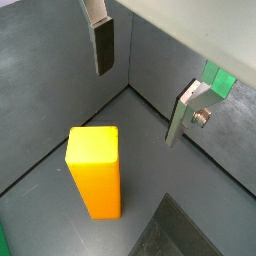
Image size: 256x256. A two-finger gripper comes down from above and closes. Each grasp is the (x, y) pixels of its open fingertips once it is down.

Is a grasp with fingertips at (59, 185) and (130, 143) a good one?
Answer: Yes

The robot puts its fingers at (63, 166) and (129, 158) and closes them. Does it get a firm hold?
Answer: Yes

